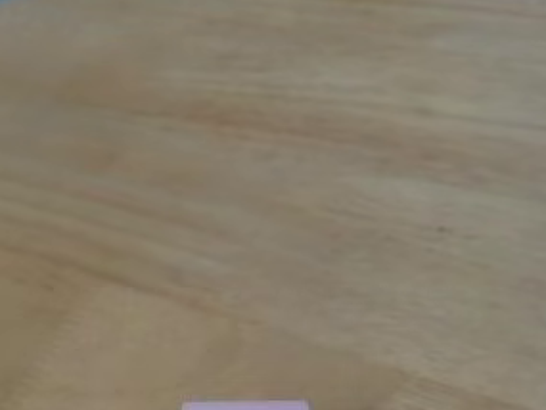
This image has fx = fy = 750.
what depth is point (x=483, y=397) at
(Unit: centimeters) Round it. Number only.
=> 21
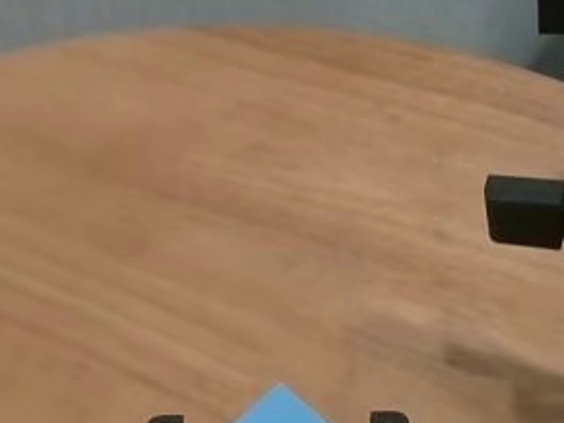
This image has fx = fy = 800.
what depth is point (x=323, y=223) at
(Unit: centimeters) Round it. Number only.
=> 33
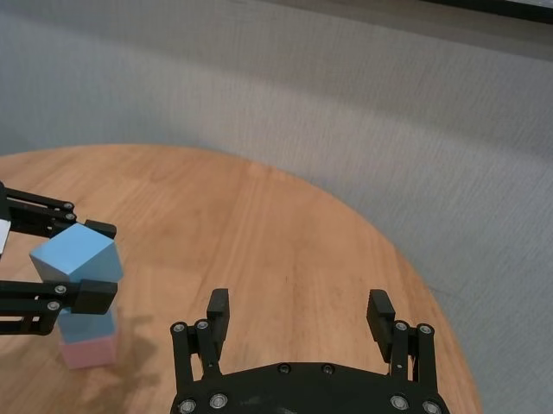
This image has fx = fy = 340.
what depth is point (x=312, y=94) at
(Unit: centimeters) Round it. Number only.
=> 43
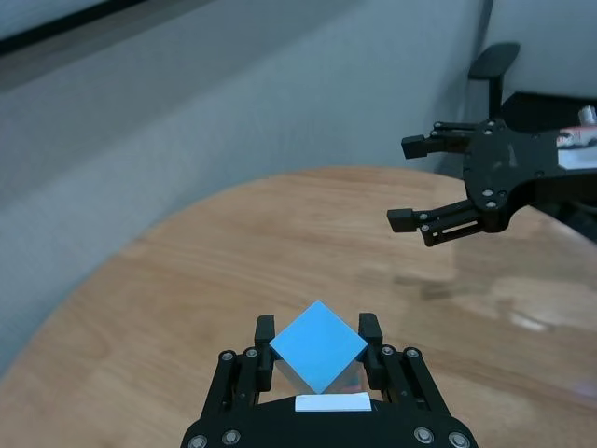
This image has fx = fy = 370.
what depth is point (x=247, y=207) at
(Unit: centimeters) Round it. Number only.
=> 48
